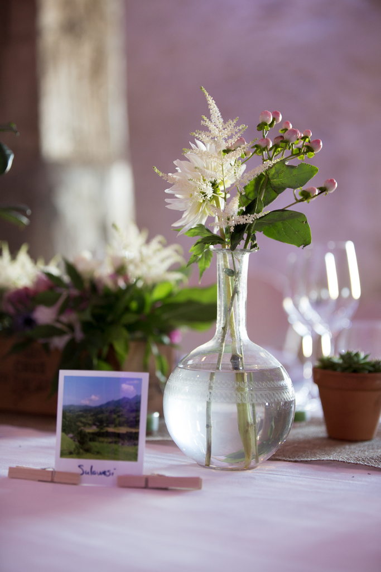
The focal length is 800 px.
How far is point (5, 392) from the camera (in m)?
0.976
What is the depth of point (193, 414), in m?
0.666
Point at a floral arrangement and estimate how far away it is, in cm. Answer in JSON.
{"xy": [242, 224], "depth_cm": 67.5}
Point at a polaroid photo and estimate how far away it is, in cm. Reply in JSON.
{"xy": [101, 424], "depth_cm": 66.2}
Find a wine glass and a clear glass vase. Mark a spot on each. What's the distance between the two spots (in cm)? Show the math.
Wine glass: pixel (319, 303), depth ≈ 100.2 cm
Clear glass vase: pixel (229, 385), depth ≈ 66.3 cm
Difference in the image plane ≈ 14.4 cm
Depth difference = 100.2 − 66.3 = 33.9 cm
Straight-line distance = √(difference in the image plane² + depth difference²) = √(14.4² + 33.9²) = 36.8 cm
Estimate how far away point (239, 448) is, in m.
0.666
